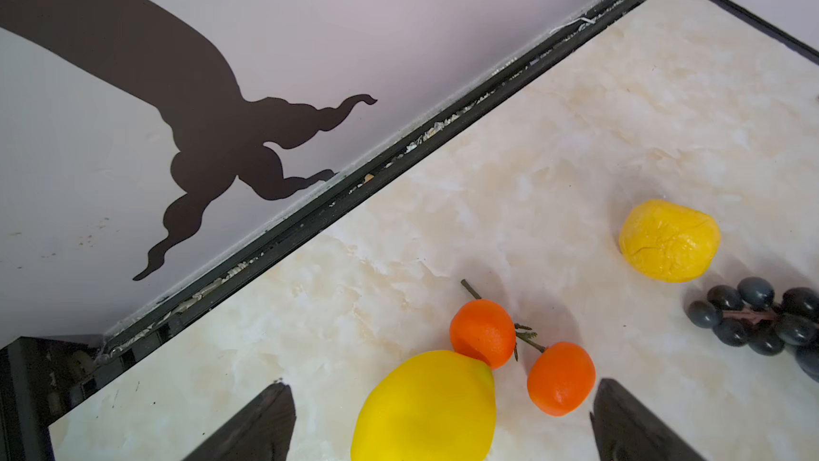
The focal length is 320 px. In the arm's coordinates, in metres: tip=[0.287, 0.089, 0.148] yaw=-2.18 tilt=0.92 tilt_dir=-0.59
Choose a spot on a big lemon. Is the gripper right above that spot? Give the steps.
Big lemon: at (422, 428)
Going straight down, the gripper lands at: (443, 394)
Offset right in the picture ≈ -0.011 m
Offset up in the picture ≈ -0.015 m
Picture right, in the arm's axes = (cos(yaw), sin(yaw)) = (cos(-2.18), sin(-2.18)) = (-0.572, -0.820)
Picture up, in the arm's axes = (-sin(yaw), cos(yaw)) = (0.820, -0.572)
Move = offset right × picture right + offset up × picture up = -0.011 × (-0.572, -0.820) + (-0.015) × (0.820, -0.572) = (-0.006, 0.018) m
Target = tip + move = (0.287, 0.089) + (-0.006, 0.018) = (0.281, 0.107) m
Distance to move = √((-0.006)² + 0.018²) = 0.019 m
Lined up (within 0.02 m)? 0.019 < 0.02, so yes
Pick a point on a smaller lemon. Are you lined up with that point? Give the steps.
Smaller lemon: at (669, 241)
Going straight down, the gripper lands at: (443, 394)
Offset right in the picture ≈ 0.147 m
Offset up in the picture ≈ 0.082 m
Picture right, in the arm's axes = (cos(yaw), sin(yaw)) = (cos(-2.18), sin(-2.18)) = (-0.572, -0.820)
Picture up, in the arm's axes = (-sin(yaw), cos(yaw)) = (0.820, -0.572)
Move = offset right × picture right + offset up × picture up = 0.147 × (-0.572, -0.820) + 0.082 × (0.820, -0.572) = (-0.017, -0.167) m
Target = tip + move = (0.287, 0.089) + (-0.017, -0.167) = (0.270, -0.078) m
Distance to move = √((-0.017)² + (-0.167)²) = 0.168 m
Lined up (within 0.02 m)? 0.168 ≥ 0.02, so no
